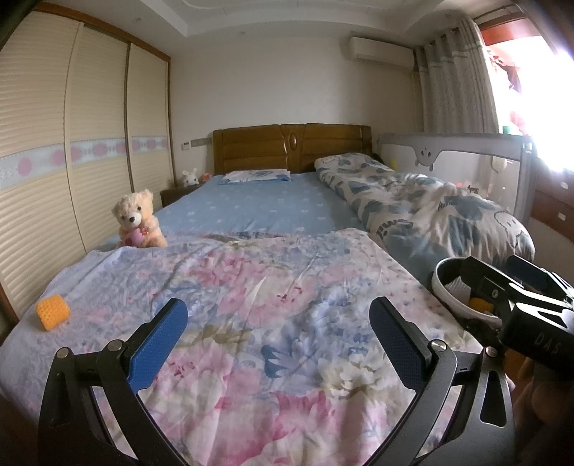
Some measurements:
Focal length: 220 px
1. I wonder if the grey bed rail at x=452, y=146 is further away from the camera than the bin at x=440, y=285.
yes
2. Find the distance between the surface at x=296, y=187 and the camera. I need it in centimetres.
about 159.6 centimetres
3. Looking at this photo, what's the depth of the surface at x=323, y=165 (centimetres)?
about 199.5 centimetres
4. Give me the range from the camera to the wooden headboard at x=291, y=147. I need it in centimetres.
about 220.5 centimetres
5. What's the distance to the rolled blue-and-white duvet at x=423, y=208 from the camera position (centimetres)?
about 57.8 centimetres
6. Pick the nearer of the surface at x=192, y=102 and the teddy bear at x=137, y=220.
the teddy bear at x=137, y=220
